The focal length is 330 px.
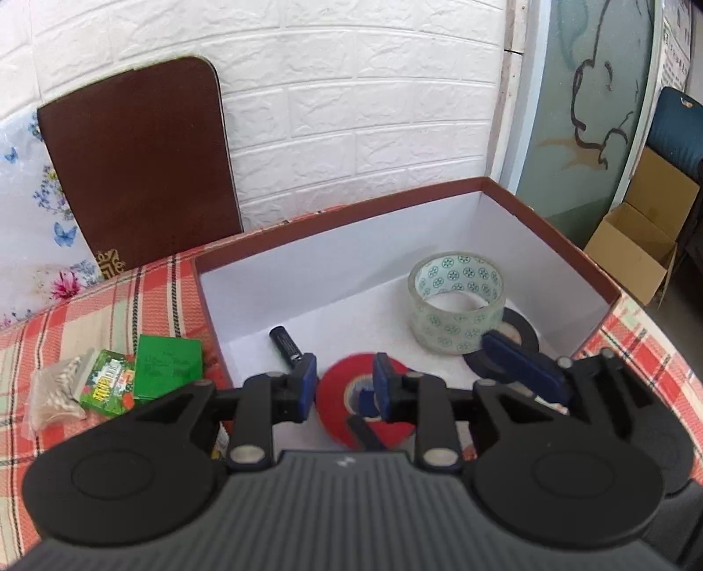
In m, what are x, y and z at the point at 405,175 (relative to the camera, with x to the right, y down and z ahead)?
(0.104, -0.179, 0.517)

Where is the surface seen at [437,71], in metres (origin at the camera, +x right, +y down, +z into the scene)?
(0.145, -0.324, 0.410)

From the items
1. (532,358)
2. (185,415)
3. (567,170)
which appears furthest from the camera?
(567,170)

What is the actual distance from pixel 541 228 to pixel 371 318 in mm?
184

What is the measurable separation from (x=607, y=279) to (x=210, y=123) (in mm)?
419

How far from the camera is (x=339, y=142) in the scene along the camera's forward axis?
1.400 feet

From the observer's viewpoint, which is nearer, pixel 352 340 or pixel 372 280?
pixel 352 340

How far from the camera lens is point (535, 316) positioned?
0.288 m

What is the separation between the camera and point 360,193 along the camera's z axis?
1.641 feet

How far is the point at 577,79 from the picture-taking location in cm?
49.8

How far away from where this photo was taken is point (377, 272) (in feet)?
1.045

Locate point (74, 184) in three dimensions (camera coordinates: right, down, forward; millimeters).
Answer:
(-303, -112, 264)

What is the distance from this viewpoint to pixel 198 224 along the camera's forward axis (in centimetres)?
37.8

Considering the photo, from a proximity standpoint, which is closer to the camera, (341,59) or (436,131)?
(341,59)

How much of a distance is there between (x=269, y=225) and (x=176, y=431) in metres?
0.418

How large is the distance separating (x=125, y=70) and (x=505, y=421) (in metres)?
0.399

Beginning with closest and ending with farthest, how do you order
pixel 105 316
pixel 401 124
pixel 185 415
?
pixel 185 415
pixel 105 316
pixel 401 124

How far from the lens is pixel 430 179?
546 mm

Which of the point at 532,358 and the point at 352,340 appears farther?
the point at 352,340

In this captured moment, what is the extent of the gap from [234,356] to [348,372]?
10.8 cm

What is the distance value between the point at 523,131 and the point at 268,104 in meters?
0.477

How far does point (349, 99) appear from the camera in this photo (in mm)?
390

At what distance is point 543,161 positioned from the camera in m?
0.626
